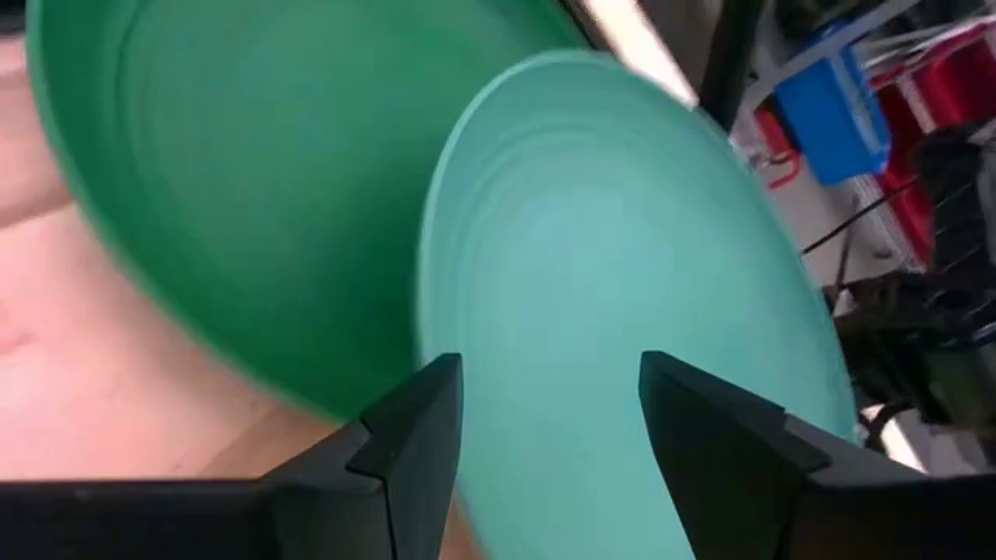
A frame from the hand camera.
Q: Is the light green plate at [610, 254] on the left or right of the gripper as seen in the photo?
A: Right
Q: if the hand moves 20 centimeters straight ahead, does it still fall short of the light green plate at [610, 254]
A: No
